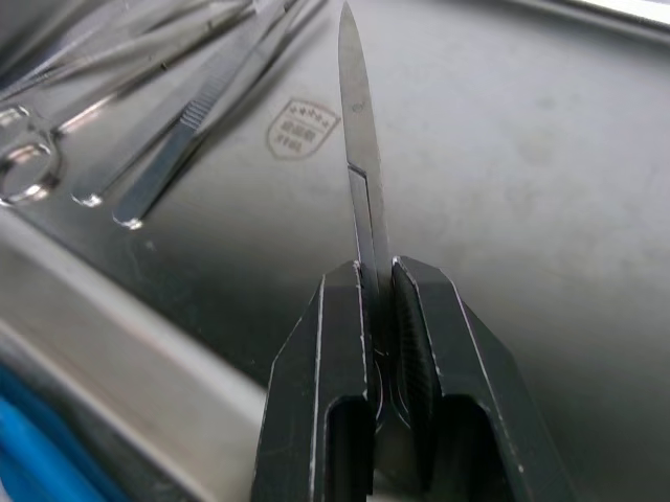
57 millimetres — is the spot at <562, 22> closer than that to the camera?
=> Nope
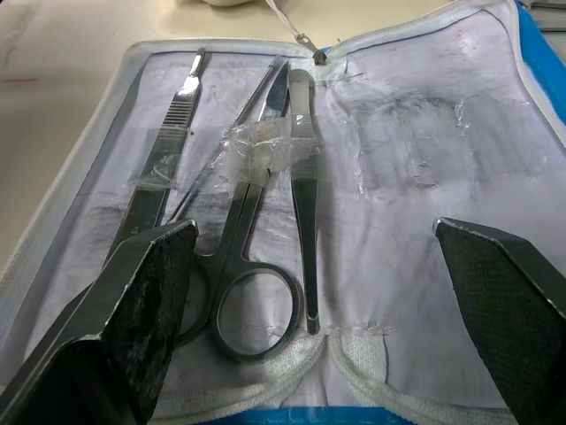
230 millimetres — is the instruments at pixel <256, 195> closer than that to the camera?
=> Yep
